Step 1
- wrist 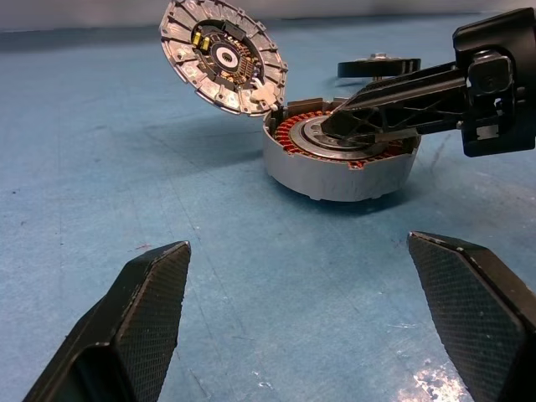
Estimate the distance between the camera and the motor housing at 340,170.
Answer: 17.2 centimeters
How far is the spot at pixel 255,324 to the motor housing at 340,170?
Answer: 8.7 centimeters
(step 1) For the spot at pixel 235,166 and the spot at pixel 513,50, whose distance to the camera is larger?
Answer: The spot at pixel 235,166
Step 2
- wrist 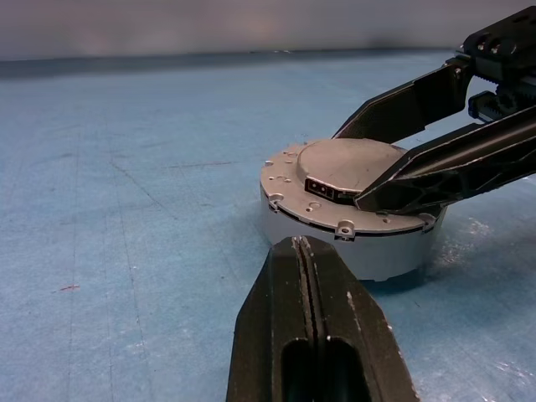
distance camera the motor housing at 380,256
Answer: 13.6 centimeters
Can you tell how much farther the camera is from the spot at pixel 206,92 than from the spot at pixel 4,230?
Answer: 20.5 centimeters
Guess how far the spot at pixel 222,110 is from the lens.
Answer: 34.2 centimeters
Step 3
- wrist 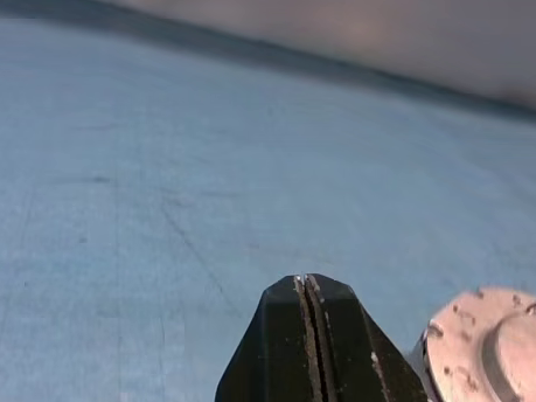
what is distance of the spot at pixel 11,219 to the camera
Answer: 19.9 centimeters
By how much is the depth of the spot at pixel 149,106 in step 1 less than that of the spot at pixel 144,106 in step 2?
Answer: 4.9 centimeters
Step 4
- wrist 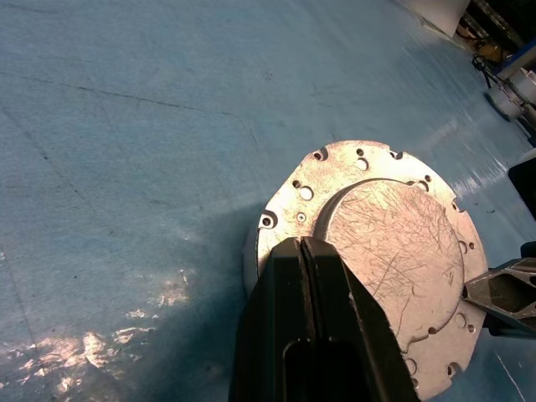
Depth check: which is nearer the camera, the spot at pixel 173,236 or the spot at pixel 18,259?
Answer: The spot at pixel 18,259
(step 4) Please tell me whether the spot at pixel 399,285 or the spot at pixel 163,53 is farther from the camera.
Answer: The spot at pixel 163,53
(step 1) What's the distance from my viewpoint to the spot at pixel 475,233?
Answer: 18.5 centimeters
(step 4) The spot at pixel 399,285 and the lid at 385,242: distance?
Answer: 1.5 centimeters
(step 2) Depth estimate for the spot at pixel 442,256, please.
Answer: 17.9 centimeters
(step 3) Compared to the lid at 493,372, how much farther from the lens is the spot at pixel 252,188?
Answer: 14.0 centimeters
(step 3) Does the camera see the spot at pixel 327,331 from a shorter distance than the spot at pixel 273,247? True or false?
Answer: True
